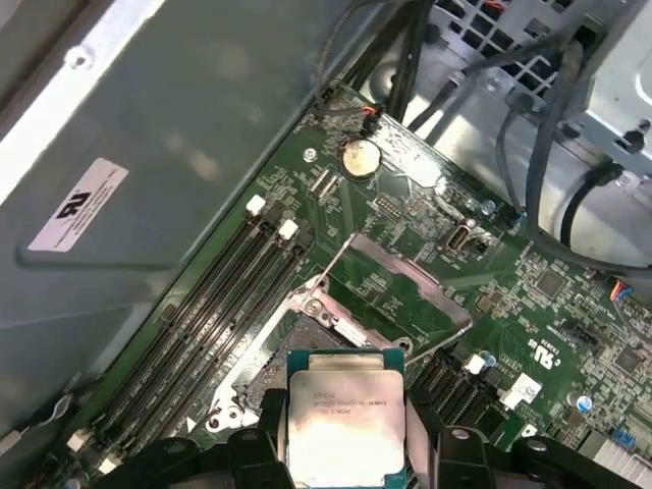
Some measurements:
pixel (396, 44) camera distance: 23.8 cm
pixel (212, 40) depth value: 10.9 cm
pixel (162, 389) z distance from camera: 21.4 cm
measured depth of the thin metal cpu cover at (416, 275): 21.8 cm
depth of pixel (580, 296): 21.7 cm
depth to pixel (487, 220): 22.0 cm
